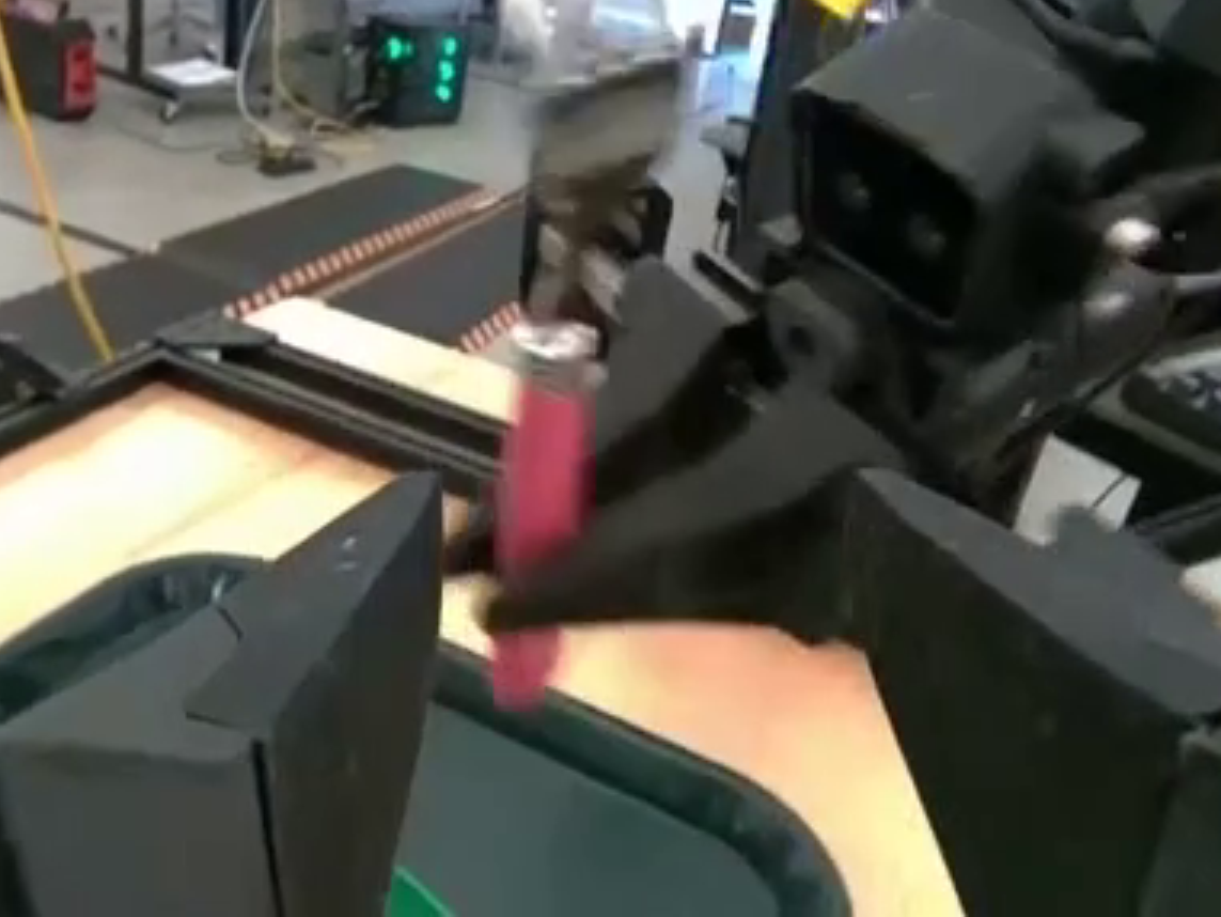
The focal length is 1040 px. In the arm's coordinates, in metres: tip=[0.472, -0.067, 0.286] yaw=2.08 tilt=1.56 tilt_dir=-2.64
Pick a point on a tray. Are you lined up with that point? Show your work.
Tray: pixel (584, 822)
Where the gripper would land if lowered straight down: below the picture
Error right in the picture ≈ 0.052 m
Error up in the picture ≈ 0.237 m
Picture right, in the arm's axes = (cos(yaw), sin(yaw)) = (cos(2.08), sin(2.08)) = (-0.487, 0.873)
Picture up, in the arm's axes = (-sin(yaw), cos(yaw)) = (-0.873, -0.487)
Move = error right * picture right + error up * picture up = 0.052 * (-0.487, 0.873) + 0.237 * (-0.873, -0.487) = (-0.232, -0.070) m
New position = tip + move = (0.472, -0.067) + (-0.232, -0.070) = (0.240, -0.137) m
Length of the move = sqrt((-0.232)^2 + (-0.070)^2) = 0.242 m
Lined up (within 0.02 m)? 0.242 >= 0.02, so no
